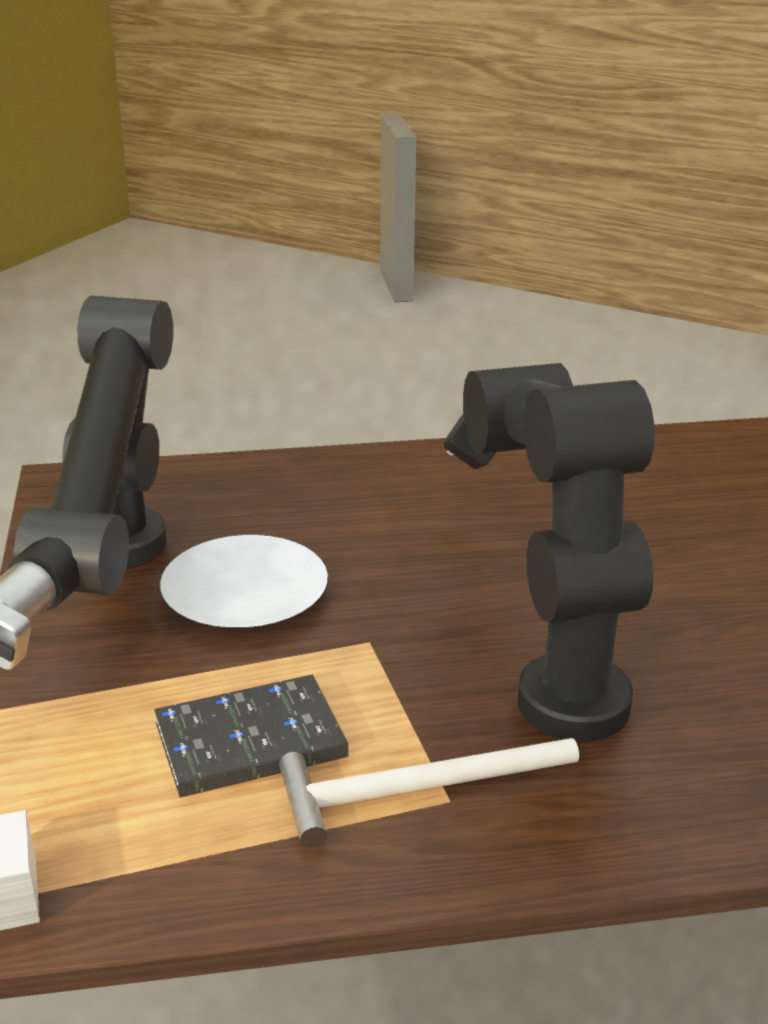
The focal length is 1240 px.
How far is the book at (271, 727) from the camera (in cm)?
131.9
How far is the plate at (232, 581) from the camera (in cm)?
156.3
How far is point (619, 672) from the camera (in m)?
1.386
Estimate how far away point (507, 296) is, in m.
4.445
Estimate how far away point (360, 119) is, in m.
4.502
